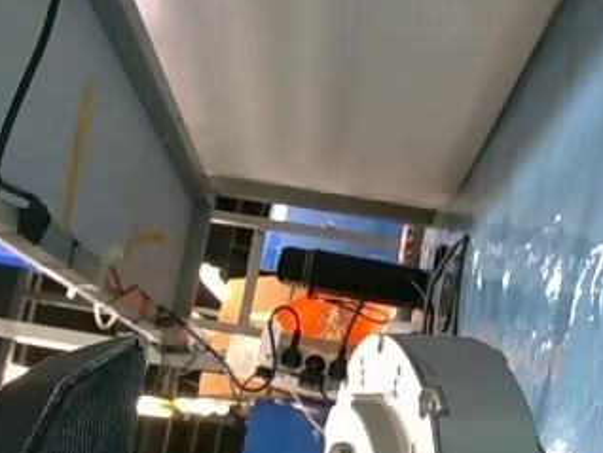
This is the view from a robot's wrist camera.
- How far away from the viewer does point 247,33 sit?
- It's roughly 33.2in from the lens.
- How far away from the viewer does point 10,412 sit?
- It's roughly 2.9in from the lens.
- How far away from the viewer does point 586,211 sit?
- It's roughly 18.7in from the lens.
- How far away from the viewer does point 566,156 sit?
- It's roughly 21.9in from the lens.
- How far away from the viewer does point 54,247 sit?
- It's roughly 26.0in from the lens.
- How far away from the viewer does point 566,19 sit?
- It's roughly 25.3in from the lens.
